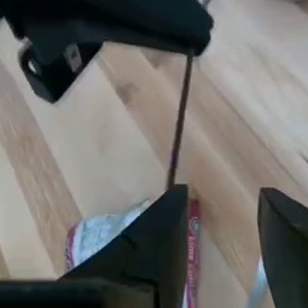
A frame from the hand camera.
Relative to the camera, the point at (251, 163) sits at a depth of 305 millimetres.
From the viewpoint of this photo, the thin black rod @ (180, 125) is 340 millimetres away.
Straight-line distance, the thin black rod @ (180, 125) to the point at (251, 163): 72 millimetres.
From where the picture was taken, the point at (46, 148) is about 406 millimetres away.
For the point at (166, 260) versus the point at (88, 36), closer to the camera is the point at (166, 260).
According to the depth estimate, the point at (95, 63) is 410 millimetres from the camera.
